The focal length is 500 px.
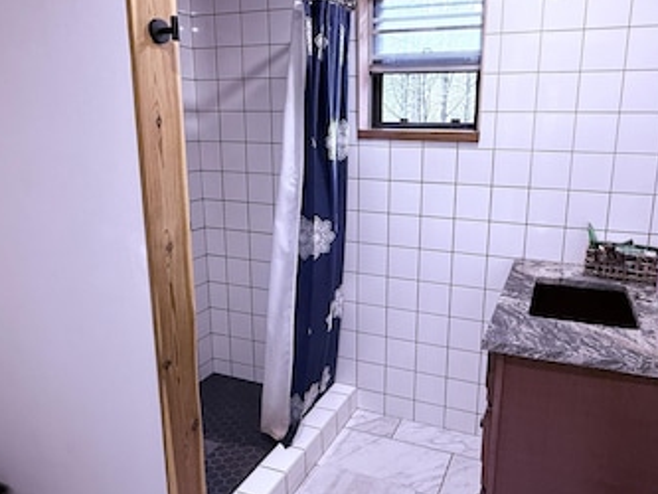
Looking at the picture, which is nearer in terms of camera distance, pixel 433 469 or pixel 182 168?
pixel 182 168

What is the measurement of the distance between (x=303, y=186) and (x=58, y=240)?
0.93 m

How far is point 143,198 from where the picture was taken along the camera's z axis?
3.89 feet

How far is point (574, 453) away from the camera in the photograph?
4.18ft

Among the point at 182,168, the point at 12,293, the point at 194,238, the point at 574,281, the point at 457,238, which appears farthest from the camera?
the point at 194,238

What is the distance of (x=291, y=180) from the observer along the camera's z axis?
1980mm

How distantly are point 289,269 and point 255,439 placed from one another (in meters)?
0.78

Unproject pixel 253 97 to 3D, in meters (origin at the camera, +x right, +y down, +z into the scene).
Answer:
(-0.34, -0.69, 2.34)

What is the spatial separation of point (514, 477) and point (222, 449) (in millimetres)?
1260

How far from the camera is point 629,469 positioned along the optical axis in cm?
122

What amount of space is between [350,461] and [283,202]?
114 cm

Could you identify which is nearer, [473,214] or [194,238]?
[473,214]

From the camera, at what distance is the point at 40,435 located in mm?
1583

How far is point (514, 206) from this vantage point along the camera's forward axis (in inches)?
78.3

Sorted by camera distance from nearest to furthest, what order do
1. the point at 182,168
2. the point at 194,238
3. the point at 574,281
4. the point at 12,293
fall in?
the point at 182,168 < the point at 12,293 < the point at 574,281 < the point at 194,238

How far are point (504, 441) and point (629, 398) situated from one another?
341mm

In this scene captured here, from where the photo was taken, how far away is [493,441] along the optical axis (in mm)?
1364

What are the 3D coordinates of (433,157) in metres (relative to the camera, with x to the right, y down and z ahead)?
(0.45, -0.38, 2.08)

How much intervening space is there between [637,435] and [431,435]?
1245 millimetres

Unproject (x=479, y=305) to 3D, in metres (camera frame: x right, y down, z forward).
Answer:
(0.66, 0.25, 2.14)

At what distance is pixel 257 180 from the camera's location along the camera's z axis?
243 centimetres

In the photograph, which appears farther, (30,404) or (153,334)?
(30,404)

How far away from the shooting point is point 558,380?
1.24 metres
